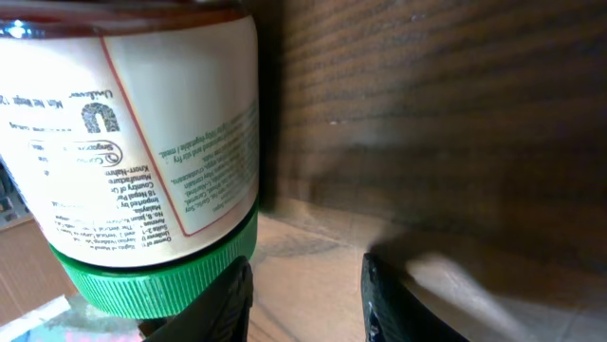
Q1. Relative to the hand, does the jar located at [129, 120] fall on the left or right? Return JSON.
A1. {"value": "left"}

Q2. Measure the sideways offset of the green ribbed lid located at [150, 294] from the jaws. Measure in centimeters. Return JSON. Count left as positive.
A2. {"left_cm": 4.3}

